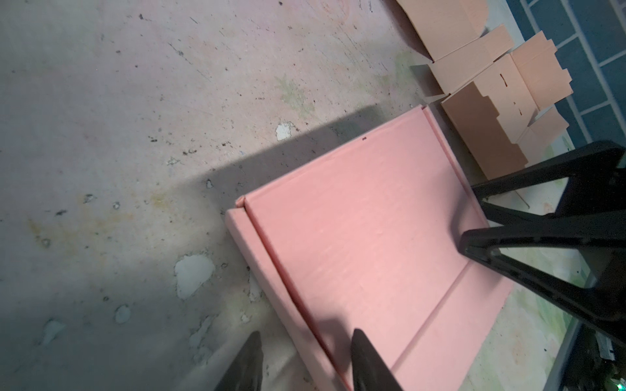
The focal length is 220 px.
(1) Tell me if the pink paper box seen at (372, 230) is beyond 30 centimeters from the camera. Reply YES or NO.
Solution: NO
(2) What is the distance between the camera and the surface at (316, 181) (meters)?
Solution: It's about 0.11 meters away.
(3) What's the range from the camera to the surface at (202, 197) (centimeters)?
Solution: Approximately 12 centimeters.
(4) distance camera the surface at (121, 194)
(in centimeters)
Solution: I'd estimate 11 centimeters.
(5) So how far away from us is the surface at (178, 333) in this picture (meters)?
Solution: The depth is 0.11 meters.
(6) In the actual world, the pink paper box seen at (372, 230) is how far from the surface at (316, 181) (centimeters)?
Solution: It's about 4 centimeters.
